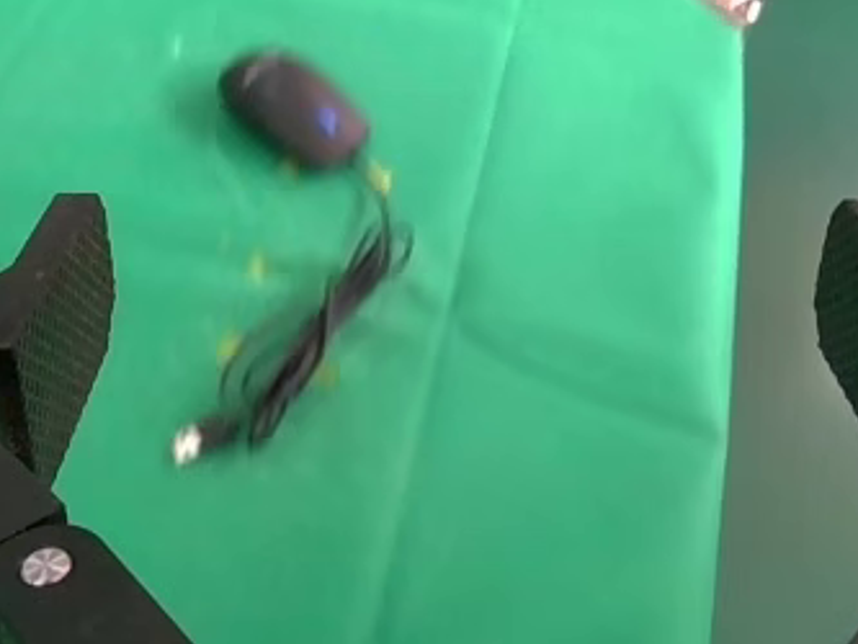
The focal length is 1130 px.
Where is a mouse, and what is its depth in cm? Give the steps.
Location: (292, 104)
Edges: (242, 57), (349, 165)
Size in pixels = sqrt((349 - 242)**2 + (165 - 57)**2) = 152 px
Physical size ~ 9.4 cm
Depth = focal length * physical size / size in pixels = 1130 * 9.4 / 152 = 69.9 cm
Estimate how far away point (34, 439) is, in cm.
12.4
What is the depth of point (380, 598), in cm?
50.6
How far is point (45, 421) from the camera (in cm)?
12.8
